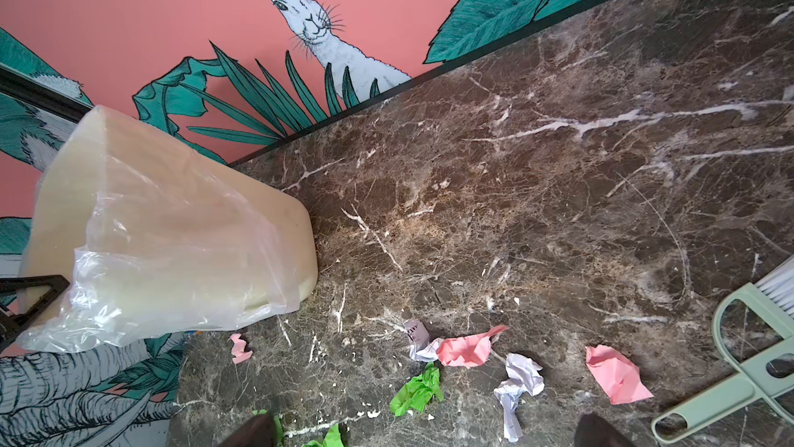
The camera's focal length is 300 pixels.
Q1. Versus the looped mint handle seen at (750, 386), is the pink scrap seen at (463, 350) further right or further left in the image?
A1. Left.

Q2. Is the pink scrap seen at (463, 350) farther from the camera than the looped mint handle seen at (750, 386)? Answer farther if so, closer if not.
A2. Farther.

